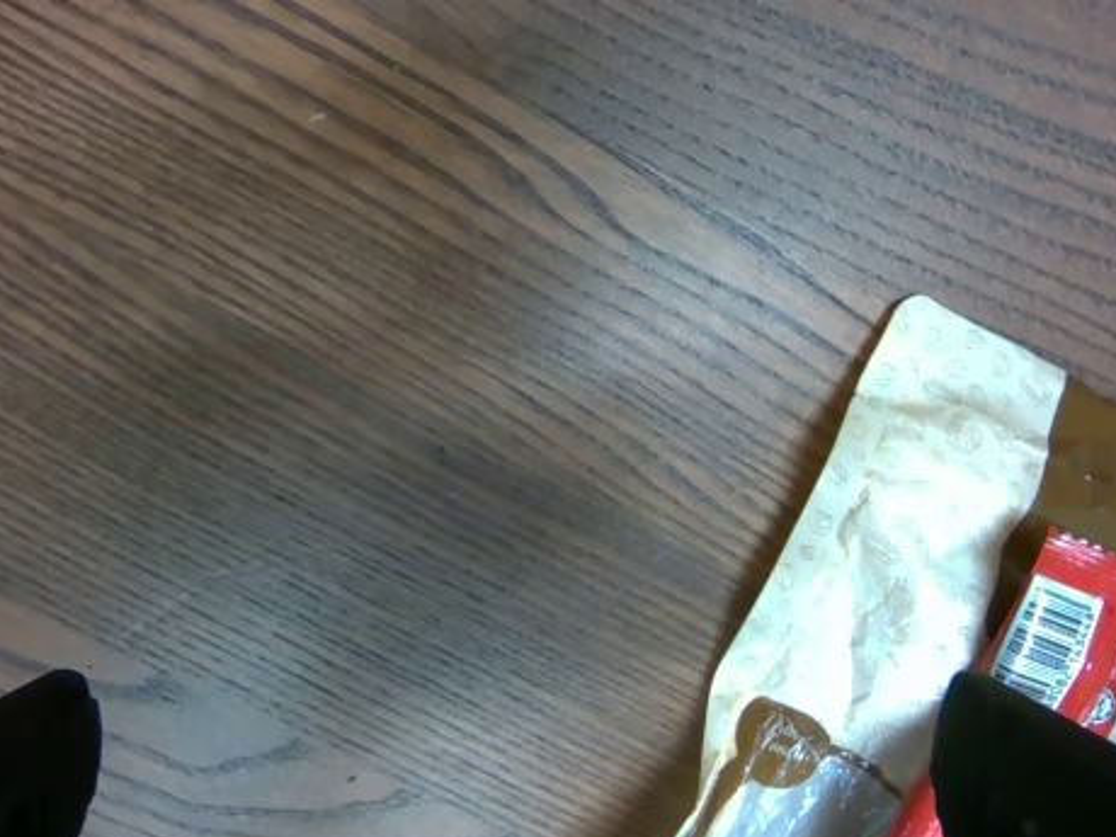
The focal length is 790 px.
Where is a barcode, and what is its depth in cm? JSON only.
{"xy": [1044, 651], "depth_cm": 16.1}
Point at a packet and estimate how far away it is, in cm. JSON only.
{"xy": [983, 452], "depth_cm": 18.6}
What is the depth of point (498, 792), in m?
0.207
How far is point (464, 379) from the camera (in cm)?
18.4
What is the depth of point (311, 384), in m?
0.184
